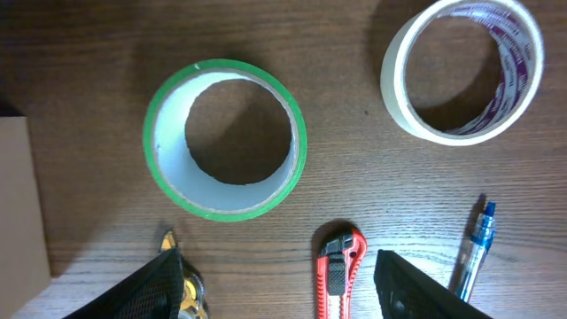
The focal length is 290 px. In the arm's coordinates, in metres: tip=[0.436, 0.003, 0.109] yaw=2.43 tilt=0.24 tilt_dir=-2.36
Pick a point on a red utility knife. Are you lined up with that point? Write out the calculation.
Red utility knife: at (343, 251)
Going straight down, the gripper lands at: (279, 197)
Offset right in the image ≈ 0.048 m
Offset up in the image ≈ -0.056 m
Image right, in the arm's axes = (cos(yaw), sin(yaw)) = (cos(2.43), sin(2.43)) = (-0.757, 0.653)
Image up, in the arm's axes = (-sin(yaw), cos(yaw)) = (-0.653, -0.757)
Move = offset right × image right + offset up × image up = 0.048 × (-0.757, 0.653) + (-0.056) × (-0.653, -0.757) = (0.000, 0.074) m
Goal = tip + move = (0.436, 0.003) + (0.000, 0.074) = (0.436, 0.077) m
Length of the move = √(0.000² + 0.074²) = 0.074 m
Lined up (within 0.02 m)? 0.074 ≥ 0.02, so no
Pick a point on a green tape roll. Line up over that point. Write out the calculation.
Green tape roll: at (221, 202)
Going straight down, the gripper lands at: (279, 197)
Offset right in the image ≈ -0.035 m
Offset up in the image ≈ -0.008 m
Image right, in the arm's axes = (cos(yaw), sin(yaw)) = (cos(2.43), sin(2.43)) = (-0.757, 0.653)
Image up, in the arm's axes = (-sin(yaw), cos(yaw)) = (-0.653, -0.757)
Move = offset right × image right + offset up × image up = -0.035 × (-0.757, 0.653) + (-0.008) × (-0.653, -0.757) = (0.032, -0.017) m
Goal = tip + move = (0.436, 0.003) + (0.032, -0.017) = (0.468, -0.014) m
Length of the move = √(0.032² + (-0.017)²) = 0.036 m
Lined up to begin with (within 0.02 m)? 0.036 ≥ 0.02, so no
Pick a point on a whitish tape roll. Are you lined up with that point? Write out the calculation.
Whitish tape roll: at (500, 14)
Going straight down, the gripper lands at: (279, 197)
Offset right in the image ≈ 0.134 m
Offset up in the image ≈ 0.105 m
Image right, in the arm's axes = (cos(yaw), sin(yaw)) = (cos(2.43), sin(2.43)) = (-0.757, 0.653)
Image up, in the arm's axes = (-sin(yaw), cos(yaw)) = (-0.653, -0.757)
Move = offset right × image right + offset up × image up = 0.134 × (-0.757, 0.653) + 0.105 × (-0.653, -0.757) = (-0.170, 0.008) m
Goal = tip + move = (0.436, 0.003) + (-0.170, 0.008) = (0.266, 0.011) m
Length of the move = √((-0.170)² + 0.008²) = 0.170 m
Lined up (within 0.02 m)? 0.170 ≥ 0.02, so no
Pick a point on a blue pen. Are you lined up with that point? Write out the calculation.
Blue pen: at (485, 227)
Going straight down, the gripper lands at: (279, 197)
Offset right in the image ≈ 0.154 m
Offset up in the image ≈ -0.038 m
Image right, in the arm's axes = (cos(yaw), sin(yaw)) = (cos(2.43), sin(2.43)) = (-0.757, 0.653)
Image up, in the arm's axes = (-sin(yaw), cos(yaw)) = (-0.653, -0.757)
Move = offset right × image right + offset up × image up = 0.154 × (-0.757, 0.653) + (-0.038) × (-0.653, -0.757) = (-0.092, 0.129) m
Goal = tip + move = (0.436, 0.003) + (-0.092, 0.129) = (0.344, 0.132) m
Length of the move = √((-0.092)² + 0.129²) = 0.158 m
Lined up (within 0.02 m)? 0.158 ≥ 0.02, so no
